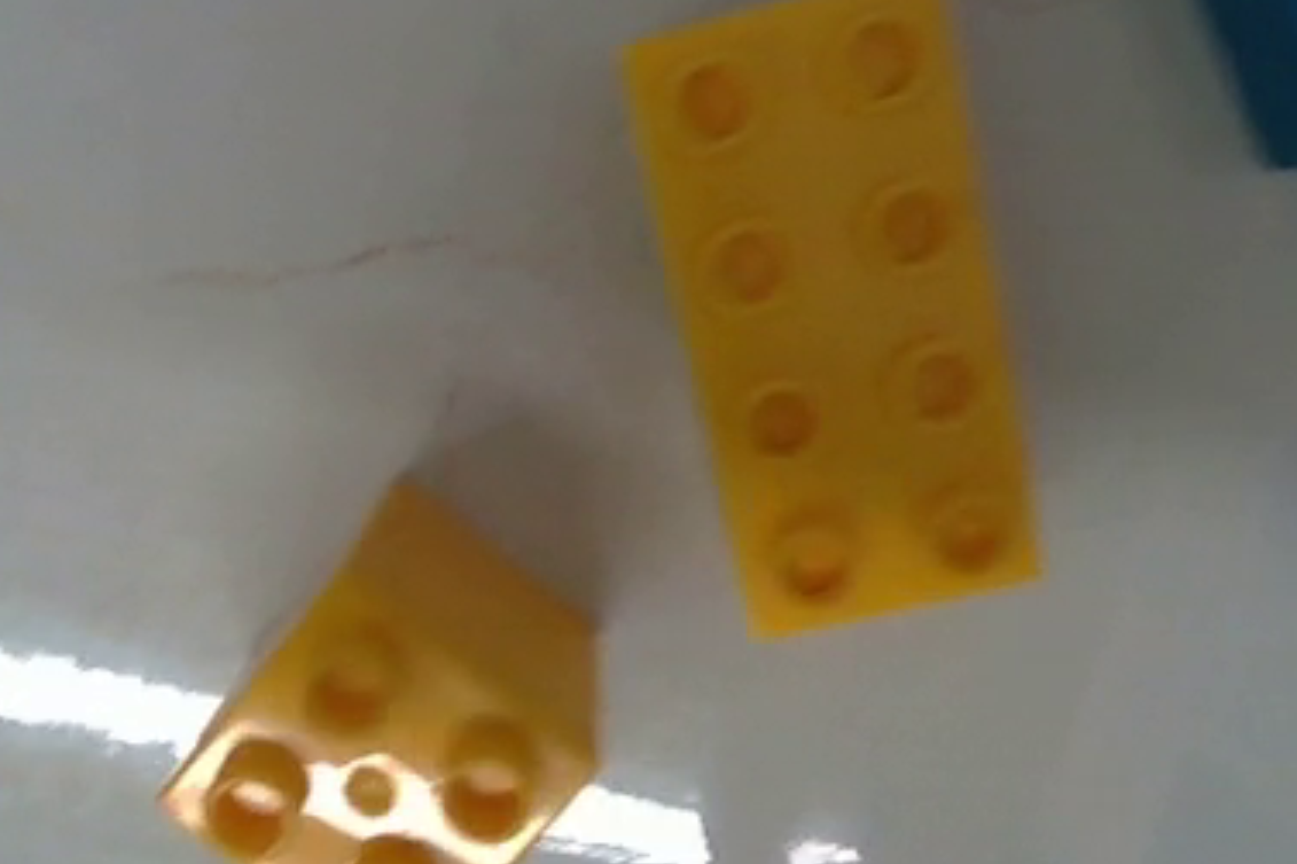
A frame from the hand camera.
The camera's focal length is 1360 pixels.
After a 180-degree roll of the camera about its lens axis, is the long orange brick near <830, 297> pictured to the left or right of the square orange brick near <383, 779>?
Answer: left
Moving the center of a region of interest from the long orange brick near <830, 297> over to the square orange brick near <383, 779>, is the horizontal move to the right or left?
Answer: left
